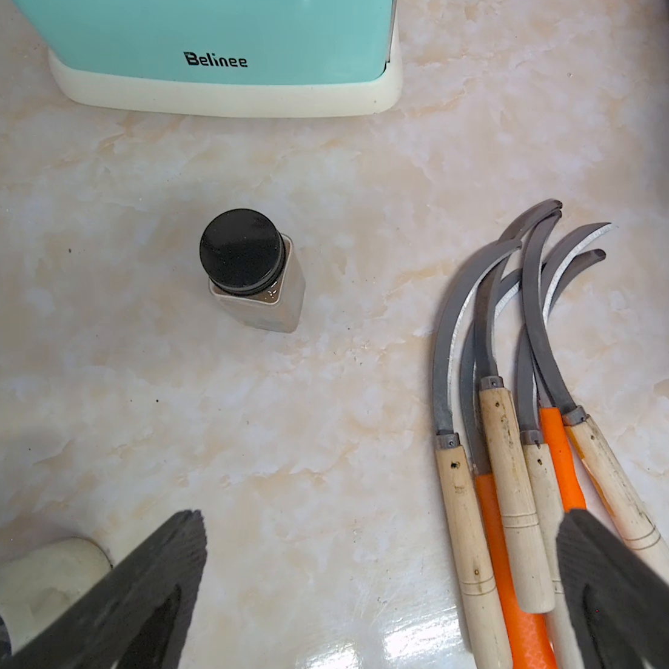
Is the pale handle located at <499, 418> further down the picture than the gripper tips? No.
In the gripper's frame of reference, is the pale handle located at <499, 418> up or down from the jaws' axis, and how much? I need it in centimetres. Move the gripper 10.3 centimetres down.
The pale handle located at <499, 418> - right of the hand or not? Yes.
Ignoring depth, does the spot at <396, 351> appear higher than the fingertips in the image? Yes.
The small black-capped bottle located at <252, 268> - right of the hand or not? No.
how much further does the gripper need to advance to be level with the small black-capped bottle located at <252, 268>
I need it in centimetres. It's 13.3 centimetres.
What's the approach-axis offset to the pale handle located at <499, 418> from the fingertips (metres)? About 0.155 metres.
